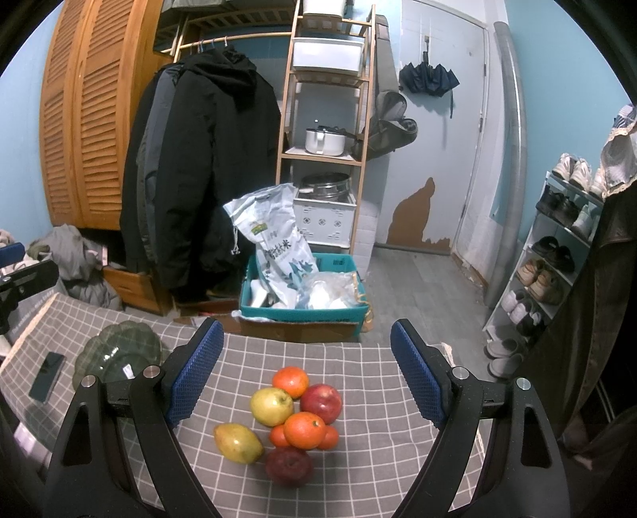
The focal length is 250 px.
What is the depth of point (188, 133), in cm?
56.3
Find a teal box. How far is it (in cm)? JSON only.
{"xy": [303, 314], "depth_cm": 63.9}
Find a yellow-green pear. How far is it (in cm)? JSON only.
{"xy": [272, 405], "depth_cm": 32.2}
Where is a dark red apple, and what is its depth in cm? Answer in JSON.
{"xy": [289, 464], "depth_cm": 24.8}
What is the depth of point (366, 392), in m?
0.421
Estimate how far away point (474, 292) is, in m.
1.365
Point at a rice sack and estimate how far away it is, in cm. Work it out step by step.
Location: (275, 243)
Edges: (256, 190), (301, 282)
Apparent size = √((301 − 256)² + (282 − 190)²) = 102 px
True size ≈ 29.0 cm
Depth = focal length × true size / apparent size = 250 × 29.0 / 102 = 71.1 cm
